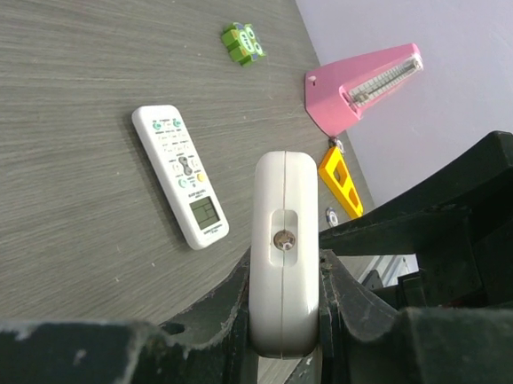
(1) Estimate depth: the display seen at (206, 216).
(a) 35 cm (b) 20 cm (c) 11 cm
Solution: (a)
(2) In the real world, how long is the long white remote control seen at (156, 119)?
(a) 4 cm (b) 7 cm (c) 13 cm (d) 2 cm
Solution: (c)
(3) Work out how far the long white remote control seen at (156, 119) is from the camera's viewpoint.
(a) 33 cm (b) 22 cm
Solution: (a)
